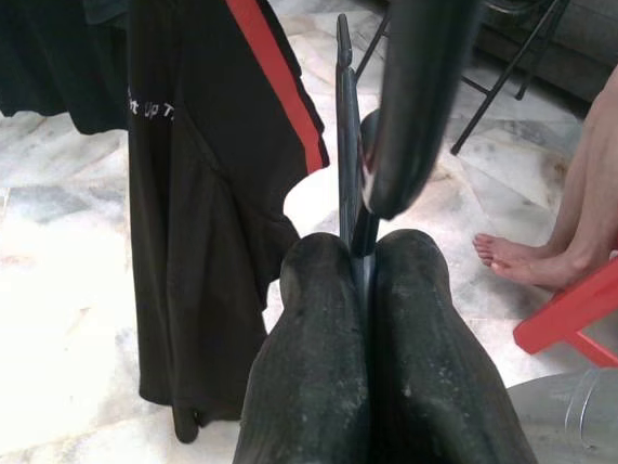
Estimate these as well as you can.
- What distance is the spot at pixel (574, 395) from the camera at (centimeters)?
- About 36.2 cm
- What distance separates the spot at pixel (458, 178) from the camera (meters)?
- About 1.188 m
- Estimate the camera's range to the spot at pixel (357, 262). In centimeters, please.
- About 8.5 cm
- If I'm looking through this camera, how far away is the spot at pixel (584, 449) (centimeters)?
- About 33.8 cm
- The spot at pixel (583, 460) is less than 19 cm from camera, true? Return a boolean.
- False
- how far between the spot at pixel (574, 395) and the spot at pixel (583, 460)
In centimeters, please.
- About 5.0 cm
